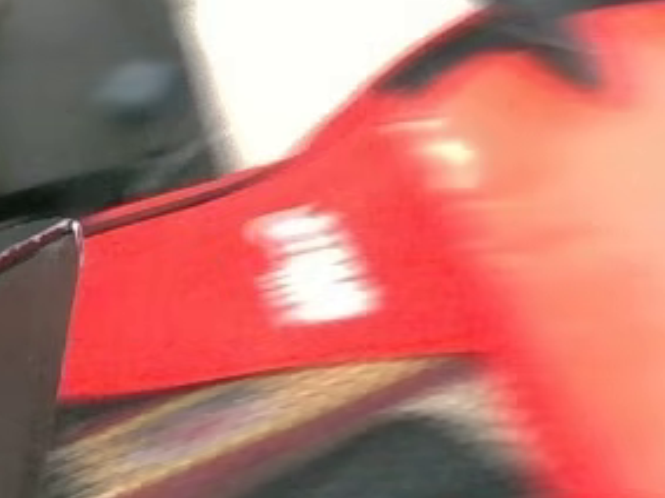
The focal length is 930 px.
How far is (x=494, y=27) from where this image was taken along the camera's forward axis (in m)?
0.267

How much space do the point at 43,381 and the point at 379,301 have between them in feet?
0.489

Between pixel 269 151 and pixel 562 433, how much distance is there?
0.110 m

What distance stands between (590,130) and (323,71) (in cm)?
8.2

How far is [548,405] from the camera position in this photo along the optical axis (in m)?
0.222

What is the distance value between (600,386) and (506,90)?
0.277 ft

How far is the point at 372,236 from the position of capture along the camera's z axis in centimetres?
24.3

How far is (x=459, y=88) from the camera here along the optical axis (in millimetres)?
259

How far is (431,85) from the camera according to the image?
0.261 meters

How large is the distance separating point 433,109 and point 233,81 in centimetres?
6.5

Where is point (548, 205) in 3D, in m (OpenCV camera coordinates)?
(0.055, -0.012, 0.241)

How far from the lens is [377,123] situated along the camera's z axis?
257mm

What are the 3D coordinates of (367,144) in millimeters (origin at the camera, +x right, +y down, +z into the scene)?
(10, -29, 255)

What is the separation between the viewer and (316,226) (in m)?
0.246

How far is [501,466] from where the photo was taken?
219mm

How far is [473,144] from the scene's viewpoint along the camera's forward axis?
0.823ft

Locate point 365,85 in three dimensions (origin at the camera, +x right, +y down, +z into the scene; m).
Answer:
(0.009, -0.047, 0.266)
